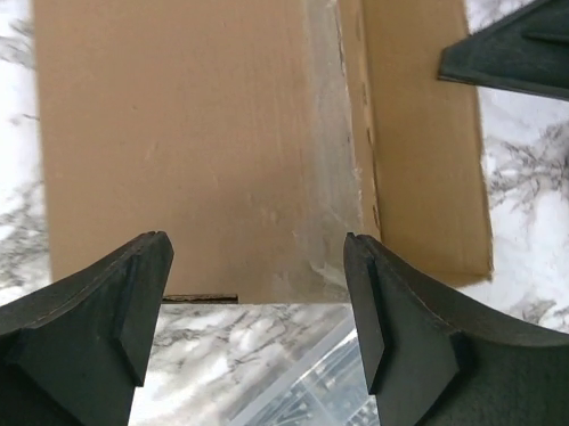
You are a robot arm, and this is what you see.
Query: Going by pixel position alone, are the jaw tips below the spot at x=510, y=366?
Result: No.
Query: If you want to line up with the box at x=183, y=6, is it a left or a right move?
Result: Left.
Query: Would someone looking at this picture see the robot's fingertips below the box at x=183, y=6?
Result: Yes.
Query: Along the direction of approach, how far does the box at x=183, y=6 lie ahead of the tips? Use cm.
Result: 14.6 cm.
